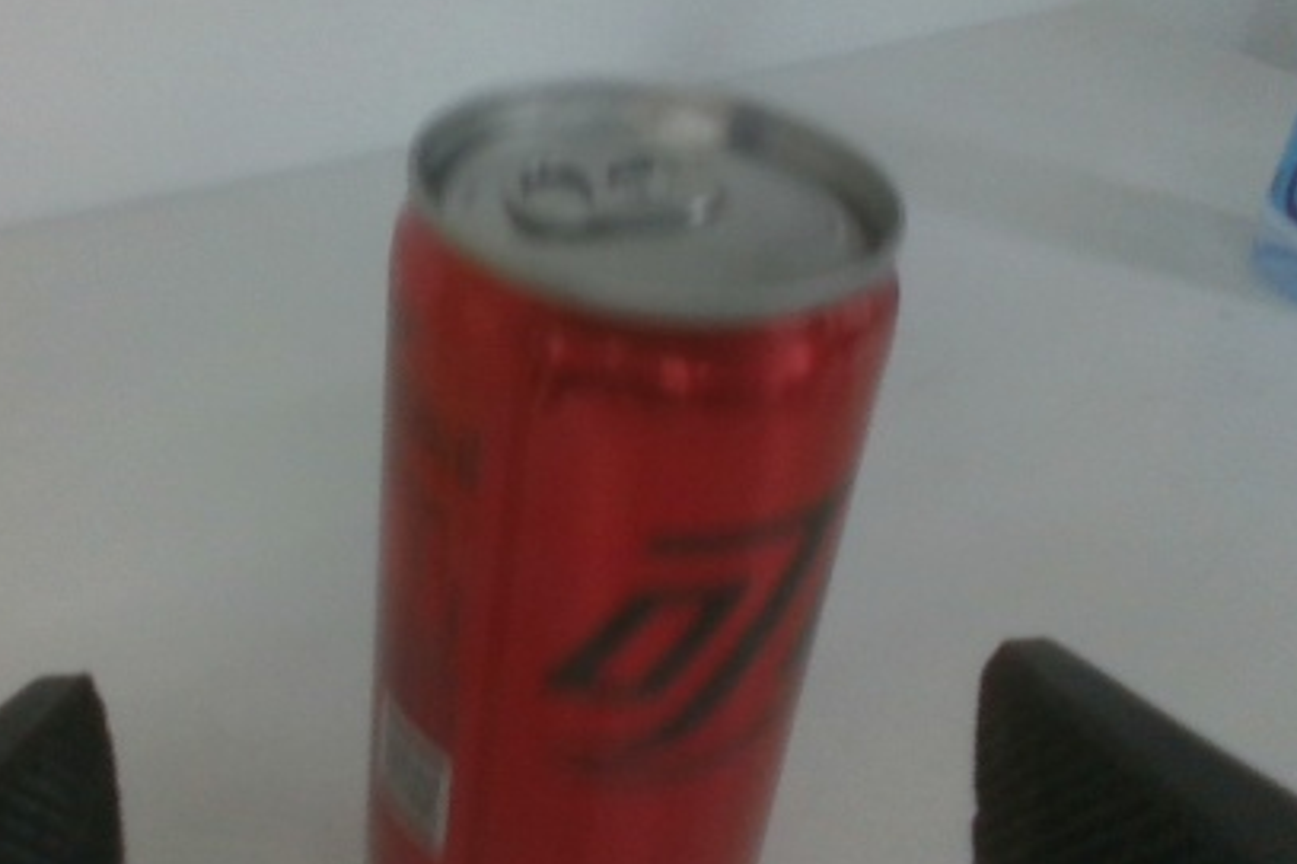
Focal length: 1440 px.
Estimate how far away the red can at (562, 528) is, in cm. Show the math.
Real span ≈ 6.0 cm
Edge pixels: (384, 521), (837, 541)
Span in pixels = sqrt((837 - 384)^2 + (541 - 521)^2) = 453 px
Distance from the camera = focal length * real span / span in pixels = 1440 * 6.0 / 453 = 19.1 cm
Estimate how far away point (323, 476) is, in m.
0.360
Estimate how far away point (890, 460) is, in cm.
38.5
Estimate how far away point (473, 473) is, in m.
0.177
